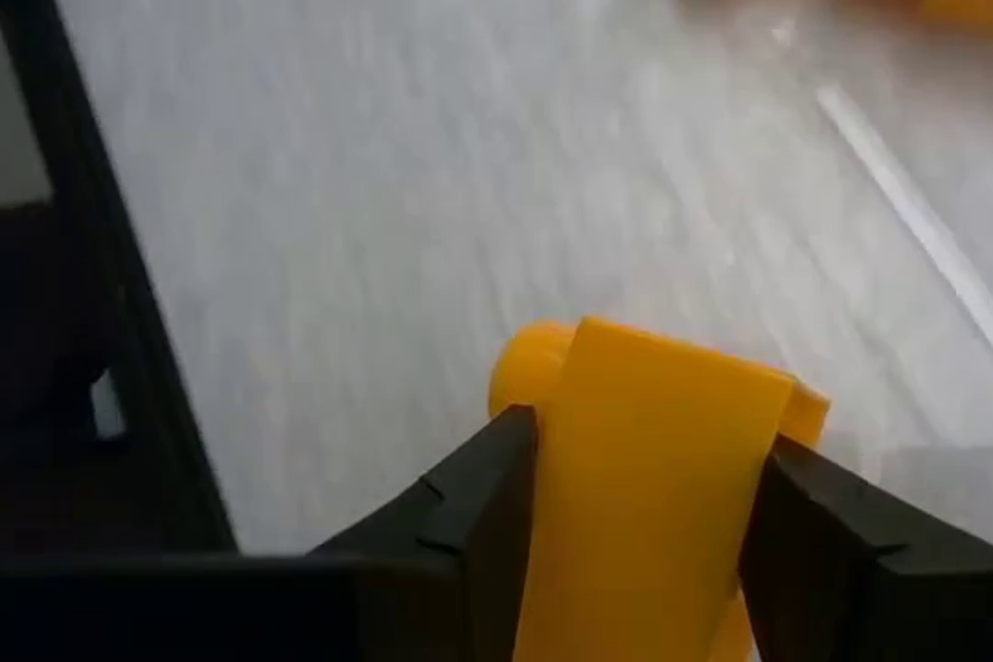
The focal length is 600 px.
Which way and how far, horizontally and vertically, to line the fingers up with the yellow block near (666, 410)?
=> Right by 0.003 m and up by 0.013 m
